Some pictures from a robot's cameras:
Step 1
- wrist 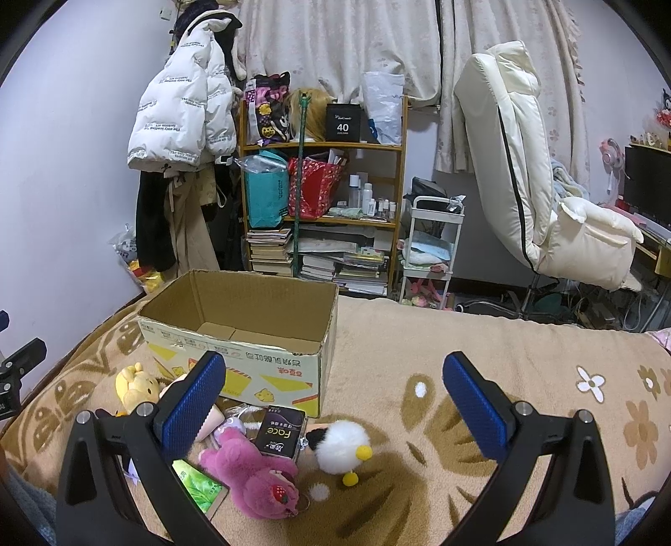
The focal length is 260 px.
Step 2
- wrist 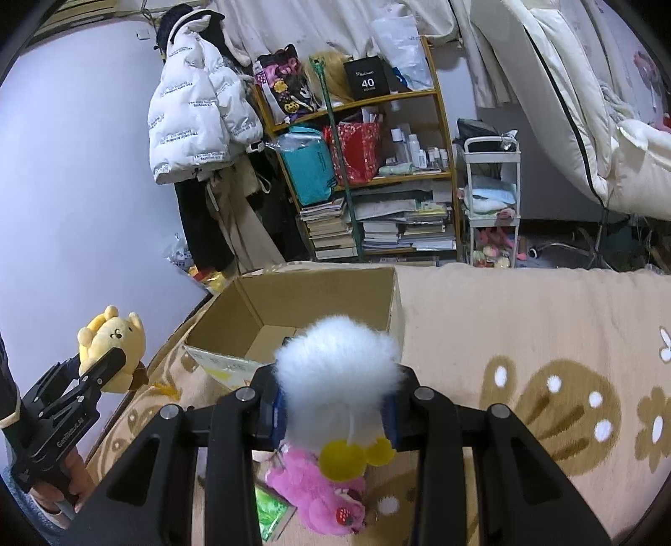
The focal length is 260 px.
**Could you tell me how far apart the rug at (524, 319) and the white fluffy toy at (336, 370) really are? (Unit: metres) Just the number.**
0.349

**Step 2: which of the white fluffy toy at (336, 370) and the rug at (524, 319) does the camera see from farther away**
rug

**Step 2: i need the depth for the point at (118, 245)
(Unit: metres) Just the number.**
0.872

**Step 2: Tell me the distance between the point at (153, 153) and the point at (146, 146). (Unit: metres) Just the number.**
0.507

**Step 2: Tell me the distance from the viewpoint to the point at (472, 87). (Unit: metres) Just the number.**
0.788

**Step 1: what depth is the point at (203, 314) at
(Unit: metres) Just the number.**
0.417

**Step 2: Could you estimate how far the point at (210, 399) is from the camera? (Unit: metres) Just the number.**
0.339

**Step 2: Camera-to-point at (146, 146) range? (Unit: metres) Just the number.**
0.923

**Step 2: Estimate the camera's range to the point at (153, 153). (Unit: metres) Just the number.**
0.639

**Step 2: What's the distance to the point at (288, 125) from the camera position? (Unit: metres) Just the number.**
0.901

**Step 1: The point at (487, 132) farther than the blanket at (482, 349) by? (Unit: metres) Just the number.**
0.260

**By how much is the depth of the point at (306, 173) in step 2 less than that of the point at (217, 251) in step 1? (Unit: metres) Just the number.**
0.271

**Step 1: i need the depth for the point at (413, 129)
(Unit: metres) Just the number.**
1.083

